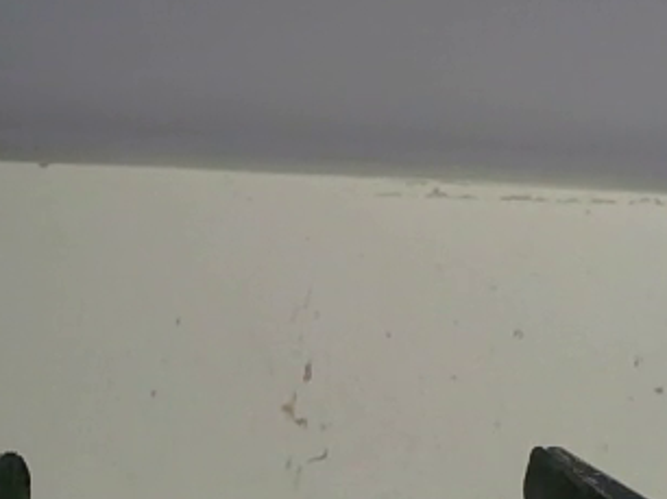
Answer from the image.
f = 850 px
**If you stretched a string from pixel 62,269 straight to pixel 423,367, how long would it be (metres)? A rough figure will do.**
They're about 0.28 m apart.

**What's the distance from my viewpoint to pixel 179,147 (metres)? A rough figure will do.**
It's roughly 0.75 m from the lens.

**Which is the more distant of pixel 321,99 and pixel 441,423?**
Pixel 321,99 is further.

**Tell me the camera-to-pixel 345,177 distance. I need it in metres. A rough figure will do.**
0.73 m, roughly.

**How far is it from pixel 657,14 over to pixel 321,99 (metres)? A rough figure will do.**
Looks like 0.27 m.

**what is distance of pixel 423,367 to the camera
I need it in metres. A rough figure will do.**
Around 0.61 m.

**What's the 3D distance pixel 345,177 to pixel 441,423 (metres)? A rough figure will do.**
Approximately 0.25 m.

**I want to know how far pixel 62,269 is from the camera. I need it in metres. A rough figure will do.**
The camera is 0.64 m from pixel 62,269.

